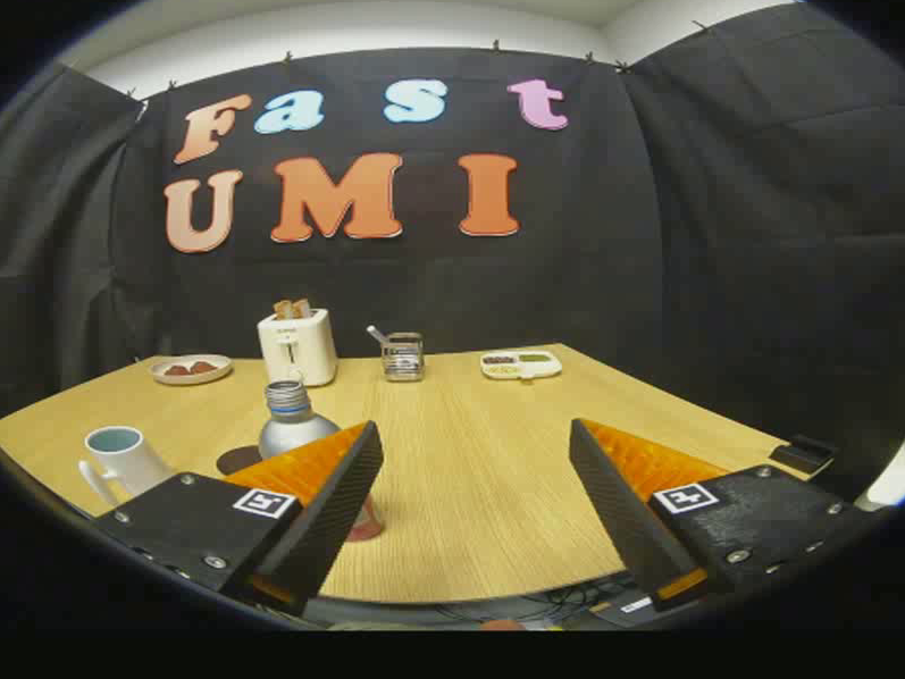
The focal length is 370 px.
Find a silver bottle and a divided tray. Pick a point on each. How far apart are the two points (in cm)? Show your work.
Silver bottle: at (291, 422), depth ≈ 21.3 cm
Divided tray: at (521, 365), depth ≈ 71.4 cm
Offset across the image ≈ 24.4 cm
Depth offset = 71.4 - 21.3 = 50.1 cm
Total distance = √(offset across the image² + depth offset²) = √(24.4² + 50.1²) = 55.7 cm
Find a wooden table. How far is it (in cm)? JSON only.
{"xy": [476, 488], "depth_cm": 32.6}
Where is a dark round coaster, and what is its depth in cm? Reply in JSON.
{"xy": [237, 460], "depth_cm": 35.0}
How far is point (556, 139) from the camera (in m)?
0.982
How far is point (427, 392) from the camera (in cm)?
64.0
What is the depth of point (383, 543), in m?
0.230
